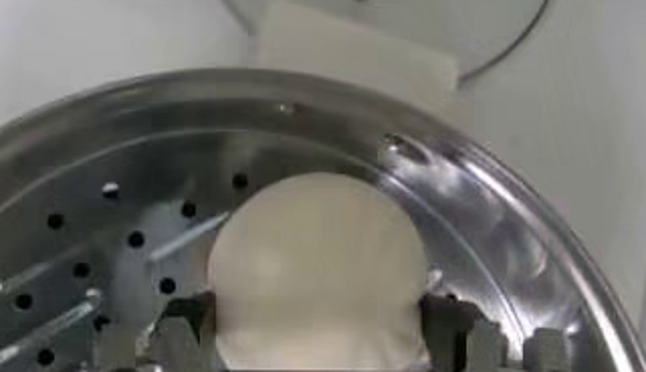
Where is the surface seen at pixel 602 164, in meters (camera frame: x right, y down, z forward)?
(0.206, -0.016, 0.505)

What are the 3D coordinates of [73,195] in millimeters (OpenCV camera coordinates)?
(-101, 4, 265)

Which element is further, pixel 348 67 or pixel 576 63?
pixel 576 63

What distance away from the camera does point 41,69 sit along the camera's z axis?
0.42 metres

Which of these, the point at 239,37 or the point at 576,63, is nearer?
the point at 239,37

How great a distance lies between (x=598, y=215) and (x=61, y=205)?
15.10 inches

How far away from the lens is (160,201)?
10.76 inches

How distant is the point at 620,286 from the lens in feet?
1.61

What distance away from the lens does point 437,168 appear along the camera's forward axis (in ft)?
0.81

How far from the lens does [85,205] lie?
26.6 centimetres

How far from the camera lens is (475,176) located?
242 millimetres

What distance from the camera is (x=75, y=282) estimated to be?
26.1cm

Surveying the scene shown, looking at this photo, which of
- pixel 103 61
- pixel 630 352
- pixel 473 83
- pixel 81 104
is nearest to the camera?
pixel 81 104

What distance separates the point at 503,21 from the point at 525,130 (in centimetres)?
8.4

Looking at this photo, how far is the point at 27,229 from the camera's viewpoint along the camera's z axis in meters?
0.26

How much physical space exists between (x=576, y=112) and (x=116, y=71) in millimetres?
335

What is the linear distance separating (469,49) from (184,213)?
29.6 centimetres
